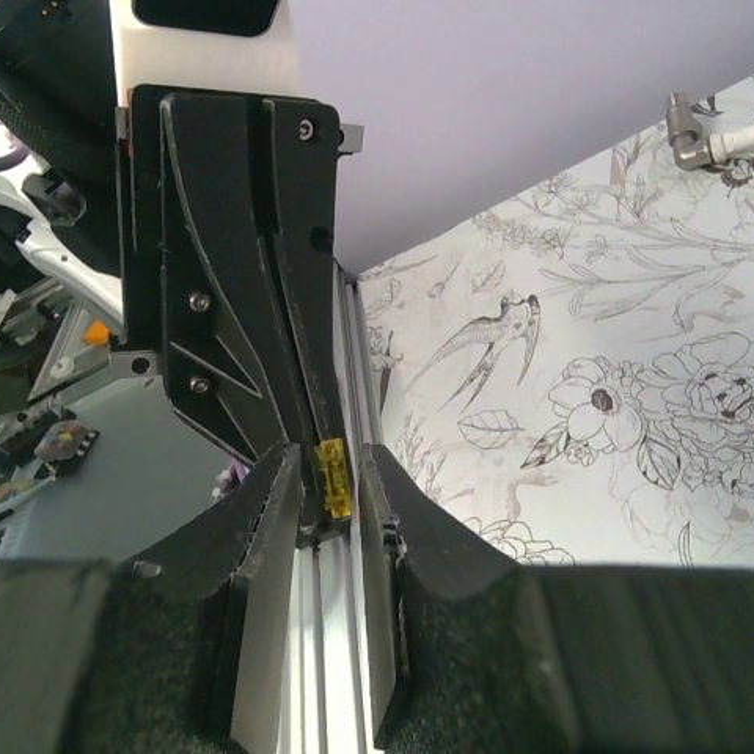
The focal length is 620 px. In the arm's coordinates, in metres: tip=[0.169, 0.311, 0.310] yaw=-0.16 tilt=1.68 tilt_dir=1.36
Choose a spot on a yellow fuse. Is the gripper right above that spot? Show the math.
Yellow fuse: pixel (333, 448)
Going straight down, the gripper lands at: (343, 490)
Error right in the picture ≈ 0.000 m
Error up in the picture ≈ 0.010 m
Picture right, in the arm's axes = (cos(yaw), sin(yaw)) = (cos(-0.16), sin(-0.16)) = (0.987, -0.159)
Picture up, in the arm's axes = (-sin(yaw), cos(yaw)) = (0.159, 0.987)
Move = error right × picture right + error up × picture up = 0.000 × (0.987, -0.159) + 0.010 × (0.159, 0.987) = (0.002, 0.010) m
Goal = tip + move = (0.169, 0.311) + (0.002, 0.010) = (0.171, 0.321) m
Length of the move = √(0.002² + 0.010²) = 0.010 m
Lined up (within 0.02 m)? 0.010 < 0.02, so yes
